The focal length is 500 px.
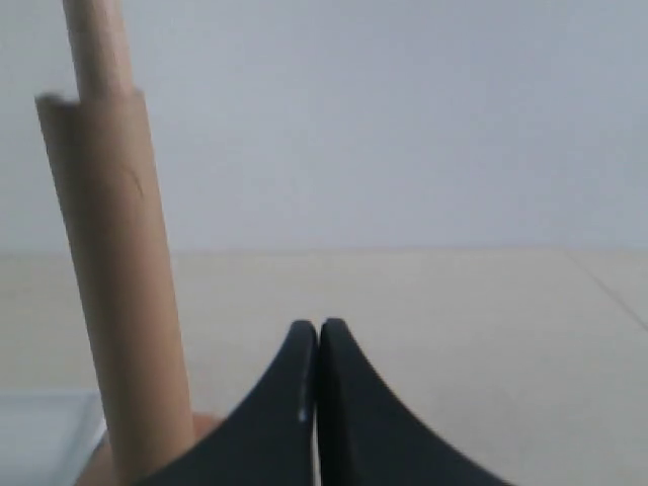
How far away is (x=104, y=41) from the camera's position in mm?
228

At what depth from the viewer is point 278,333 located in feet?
1.678

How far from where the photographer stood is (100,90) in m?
0.233

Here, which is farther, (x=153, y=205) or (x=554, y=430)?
(x=554, y=430)

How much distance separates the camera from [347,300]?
22.39 inches

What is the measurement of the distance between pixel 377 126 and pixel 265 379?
21.80 inches

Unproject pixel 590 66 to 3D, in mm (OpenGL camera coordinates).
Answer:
(312, 182, -587)

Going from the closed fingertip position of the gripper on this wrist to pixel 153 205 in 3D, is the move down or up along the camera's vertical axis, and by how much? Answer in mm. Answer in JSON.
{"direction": "up", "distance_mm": 41}

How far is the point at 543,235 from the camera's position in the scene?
2.214 feet

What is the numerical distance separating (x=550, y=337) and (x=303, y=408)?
482 millimetres

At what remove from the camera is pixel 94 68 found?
23.0 centimetres

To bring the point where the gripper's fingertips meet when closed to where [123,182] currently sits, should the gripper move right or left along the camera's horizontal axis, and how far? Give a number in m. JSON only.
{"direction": "left", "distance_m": 0.095}

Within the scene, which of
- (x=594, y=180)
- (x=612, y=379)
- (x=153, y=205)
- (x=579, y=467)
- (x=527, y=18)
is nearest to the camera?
(x=153, y=205)

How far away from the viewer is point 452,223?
2.192 feet

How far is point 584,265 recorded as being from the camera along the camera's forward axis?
635 millimetres

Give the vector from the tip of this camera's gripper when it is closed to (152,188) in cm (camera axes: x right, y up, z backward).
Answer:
(-8.6, 4.9, -13.5)

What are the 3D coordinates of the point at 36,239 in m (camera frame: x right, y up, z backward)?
(-0.382, -0.022, -0.674)

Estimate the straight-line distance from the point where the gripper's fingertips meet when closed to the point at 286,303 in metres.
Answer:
0.450

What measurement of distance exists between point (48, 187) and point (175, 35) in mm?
260

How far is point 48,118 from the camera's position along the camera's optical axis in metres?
0.229

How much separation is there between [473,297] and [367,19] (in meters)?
0.336

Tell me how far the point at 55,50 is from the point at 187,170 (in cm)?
19.8

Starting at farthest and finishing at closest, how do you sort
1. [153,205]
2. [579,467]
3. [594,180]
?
[594,180] > [579,467] > [153,205]

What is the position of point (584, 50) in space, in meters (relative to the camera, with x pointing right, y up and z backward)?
(0.302, 0.199, -0.580)

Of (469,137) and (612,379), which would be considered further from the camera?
(469,137)

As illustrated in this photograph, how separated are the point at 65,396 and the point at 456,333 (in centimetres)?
36.3

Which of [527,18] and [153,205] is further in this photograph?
[527,18]
